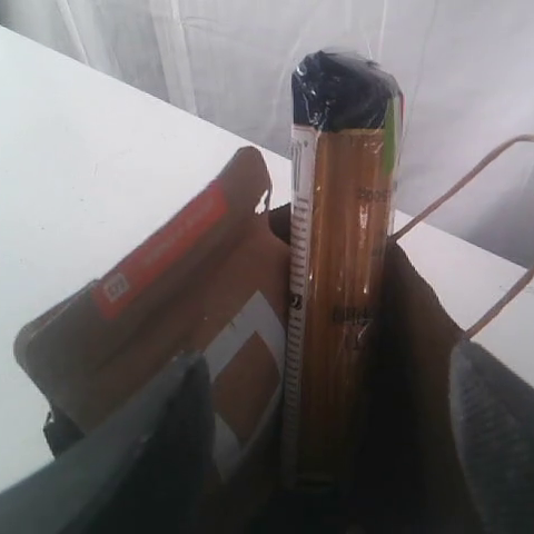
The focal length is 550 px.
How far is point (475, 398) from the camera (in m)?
0.102
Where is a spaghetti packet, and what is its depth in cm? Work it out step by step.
Position in the image: (344, 256)
Edges: (291, 268), (382, 271)
Apparent size = √((382 - 291)² + (271 - 268)²) = 91 px
True size ≈ 4.5 cm
Depth = focal length · true size / apparent size = 550 · 4.5 / 91 = 27.2 cm
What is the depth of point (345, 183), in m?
0.241
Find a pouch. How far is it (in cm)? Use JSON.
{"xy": [167, 302], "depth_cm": 20.4}
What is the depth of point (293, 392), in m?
0.274
